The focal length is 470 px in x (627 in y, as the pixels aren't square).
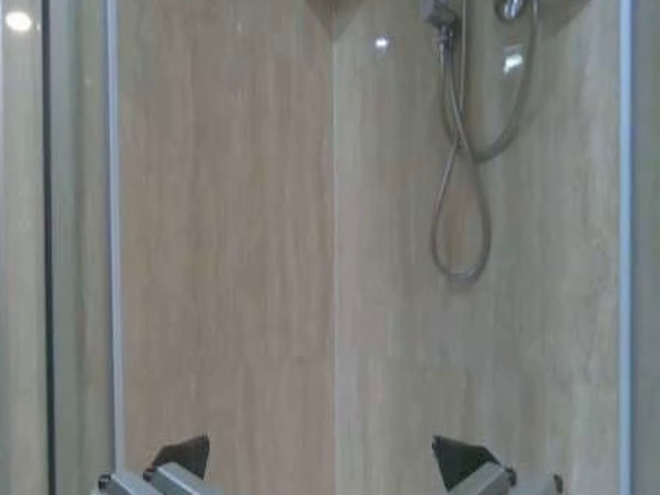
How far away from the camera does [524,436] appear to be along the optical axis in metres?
0.923

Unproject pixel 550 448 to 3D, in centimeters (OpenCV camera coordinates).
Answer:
(41.2, 28.4, 88.9)

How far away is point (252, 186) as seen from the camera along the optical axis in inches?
44.58

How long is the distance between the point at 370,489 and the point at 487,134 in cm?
68.7

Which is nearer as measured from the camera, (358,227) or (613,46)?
(613,46)

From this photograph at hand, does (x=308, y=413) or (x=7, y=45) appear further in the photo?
(x=308, y=413)

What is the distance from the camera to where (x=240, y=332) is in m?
1.089

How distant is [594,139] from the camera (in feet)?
2.900

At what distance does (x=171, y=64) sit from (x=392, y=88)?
52.9 centimetres

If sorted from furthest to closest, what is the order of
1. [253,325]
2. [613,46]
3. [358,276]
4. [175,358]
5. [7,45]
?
1. [358,276]
2. [253,325]
3. [175,358]
4. [613,46]
5. [7,45]

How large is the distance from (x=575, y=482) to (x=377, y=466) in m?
0.450

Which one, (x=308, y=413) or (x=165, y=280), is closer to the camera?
(x=165, y=280)

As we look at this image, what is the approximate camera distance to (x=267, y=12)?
1188 mm

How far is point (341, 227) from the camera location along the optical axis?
1.292 meters

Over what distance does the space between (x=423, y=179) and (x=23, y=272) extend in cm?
82.9

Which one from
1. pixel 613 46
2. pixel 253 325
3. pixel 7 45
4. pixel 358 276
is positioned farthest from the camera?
pixel 358 276

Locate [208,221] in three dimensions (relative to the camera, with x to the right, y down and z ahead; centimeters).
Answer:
(-27.5, -4.2, 104.5)

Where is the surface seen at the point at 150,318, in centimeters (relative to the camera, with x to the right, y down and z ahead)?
(-36.9, 10.9, 93.3)

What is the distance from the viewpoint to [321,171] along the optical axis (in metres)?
1.290

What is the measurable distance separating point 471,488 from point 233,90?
1.045 m

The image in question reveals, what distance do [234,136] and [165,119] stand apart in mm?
174

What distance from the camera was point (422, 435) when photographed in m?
1.074

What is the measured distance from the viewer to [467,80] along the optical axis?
3.479ft
